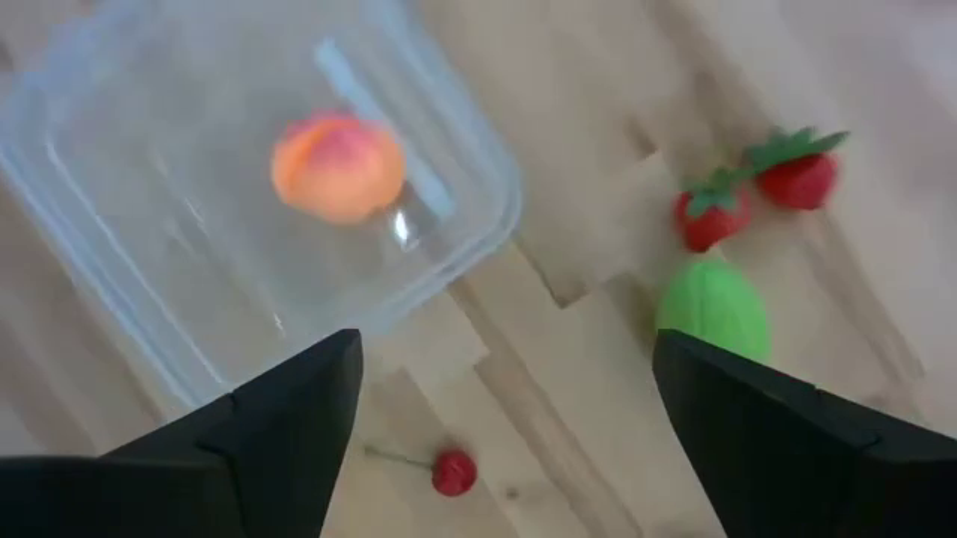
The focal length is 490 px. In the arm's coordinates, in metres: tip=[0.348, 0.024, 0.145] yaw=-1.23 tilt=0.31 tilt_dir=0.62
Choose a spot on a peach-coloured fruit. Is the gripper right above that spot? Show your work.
Peach-coloured fruit: at (337, 156)
Going straight down, the gripper lands at: (521, 284)
Error right in the image ~ -0.084 m
Error up in the image ~ 0.060 m
Image right, in the arm's axes = (cos(yaw), sin(yaw)) = (cos(-1.23), sin(-1.23)) = (0.334, -0.942)
Image up, in the arm's axes = (-sin(yaw), cos(yaw)) = (0.942, 0.334)
Move = error right * image right + error up * image up = -0.084 * (0.334, -0.942) + 0.060 * (0.942, 0.334) = (0.028, 0.099) m
Target = tip + move = (0.348, 0.024) + (0.028, 0.099) = (0.376, 0.123) m
Length of the move = sqrt(0.028**2 + 0.099**2) = 0.103 m
Lined up (within 0.02 m)? 0.103 >= 0.02, so no
